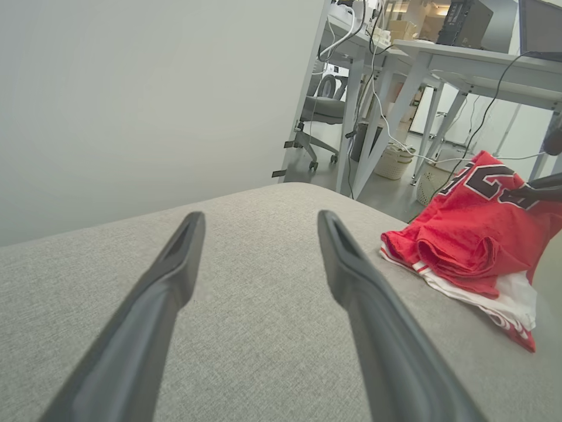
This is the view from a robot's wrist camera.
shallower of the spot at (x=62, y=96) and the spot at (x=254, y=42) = The spot at (x=62, y=96).
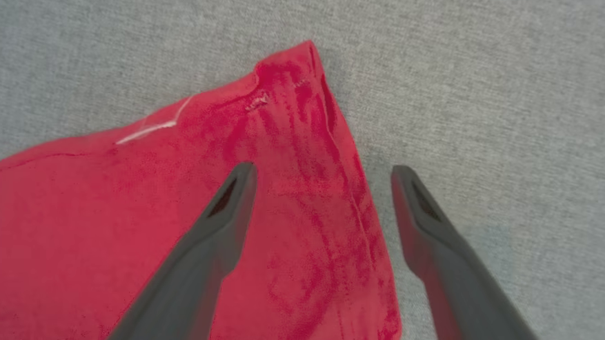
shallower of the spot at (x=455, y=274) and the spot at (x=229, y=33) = The spot at (x=455, y=274).
